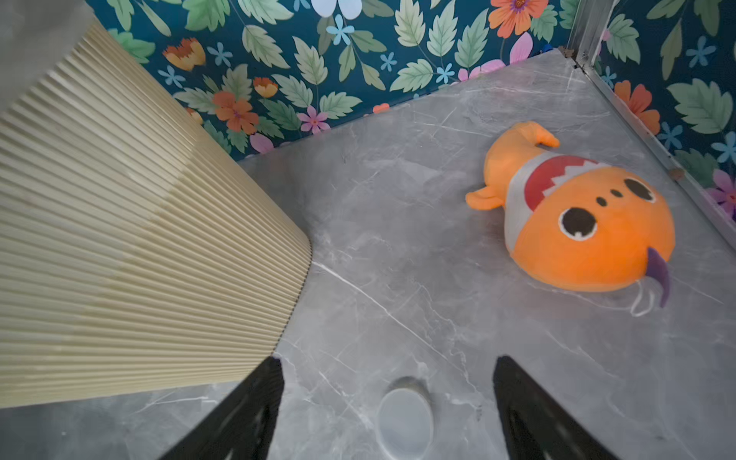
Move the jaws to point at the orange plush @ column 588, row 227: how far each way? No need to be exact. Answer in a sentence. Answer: In the wrist camera view, aligning the jaws with the orange plush takes a move of 15cm right and 0cm up.
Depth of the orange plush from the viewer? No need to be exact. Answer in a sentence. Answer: In this image, the depth of the orange plush is roughly 19cm.
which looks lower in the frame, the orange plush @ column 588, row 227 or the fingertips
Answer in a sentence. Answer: In the frame, the fingertips appear lower than the orange plush @ column 588, row 227.
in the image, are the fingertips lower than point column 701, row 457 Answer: No.
